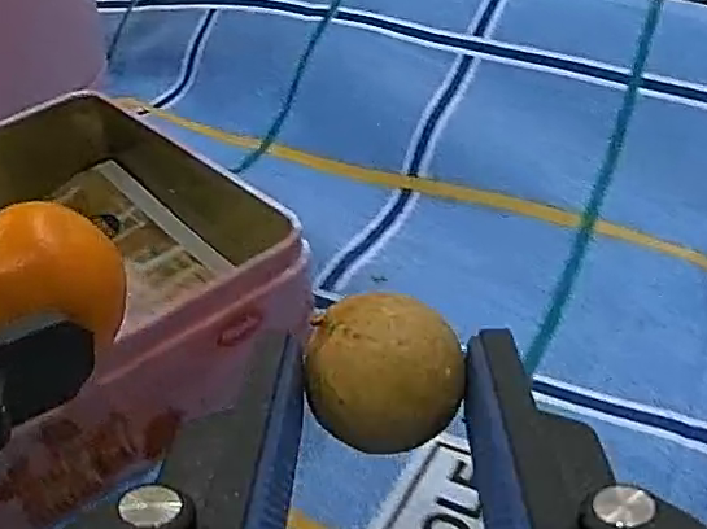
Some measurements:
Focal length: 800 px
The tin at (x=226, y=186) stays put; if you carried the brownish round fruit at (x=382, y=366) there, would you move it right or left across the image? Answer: Left
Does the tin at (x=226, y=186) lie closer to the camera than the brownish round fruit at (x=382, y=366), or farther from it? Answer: Farther
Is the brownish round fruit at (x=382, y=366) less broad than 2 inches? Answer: Yes
